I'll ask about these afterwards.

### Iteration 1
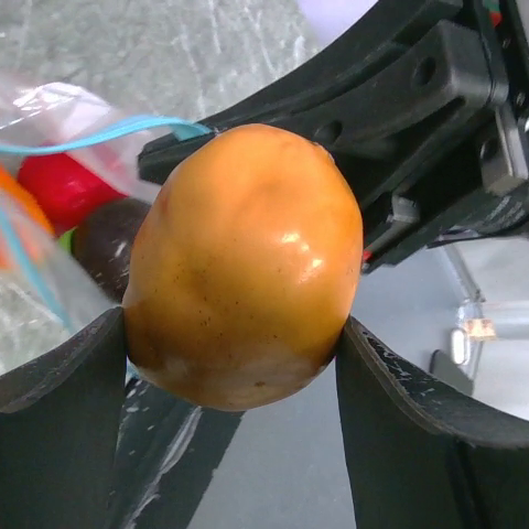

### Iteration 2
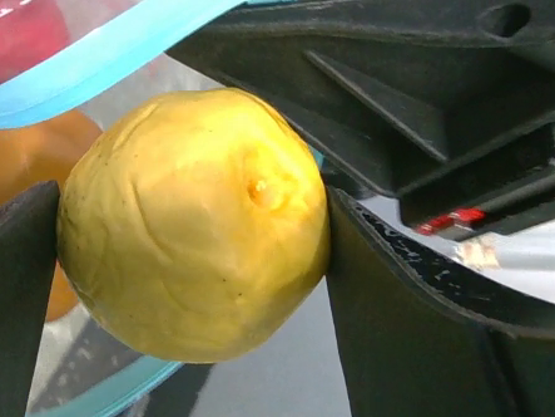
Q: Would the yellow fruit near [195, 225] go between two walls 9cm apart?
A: Yes
